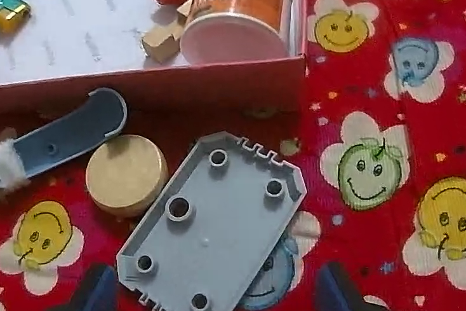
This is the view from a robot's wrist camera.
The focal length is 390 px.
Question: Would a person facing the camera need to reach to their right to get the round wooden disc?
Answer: Yes.

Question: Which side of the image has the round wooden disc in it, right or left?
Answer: Left.

